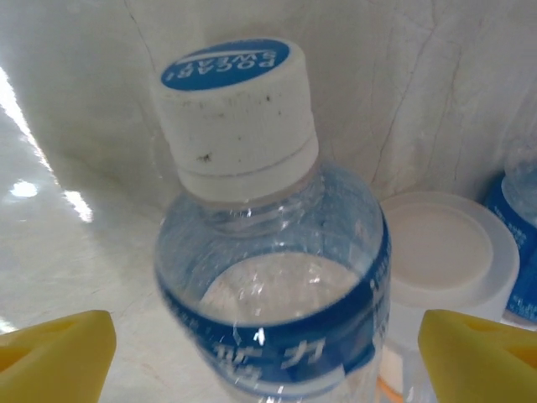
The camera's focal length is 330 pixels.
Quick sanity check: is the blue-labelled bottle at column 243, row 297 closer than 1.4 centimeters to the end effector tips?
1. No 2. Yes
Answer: 1.
